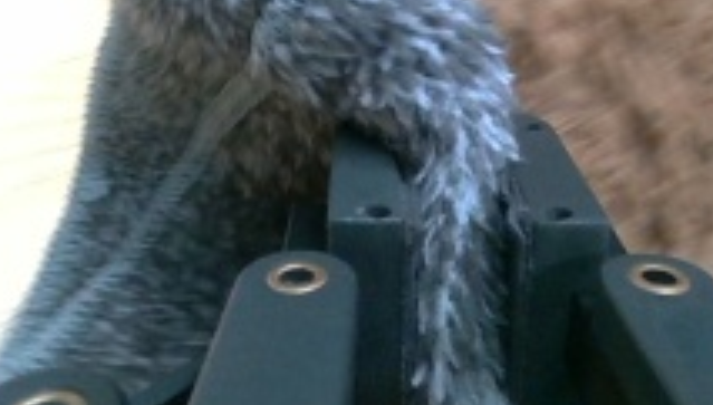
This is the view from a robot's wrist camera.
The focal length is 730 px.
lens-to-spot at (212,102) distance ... 121 mm
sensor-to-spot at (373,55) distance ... 97 mm
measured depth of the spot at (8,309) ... 188 mm
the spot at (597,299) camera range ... 74 mm
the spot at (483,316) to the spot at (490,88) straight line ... 31 mm
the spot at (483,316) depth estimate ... 86 mm
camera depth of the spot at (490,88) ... 97 mm
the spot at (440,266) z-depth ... 86 mm
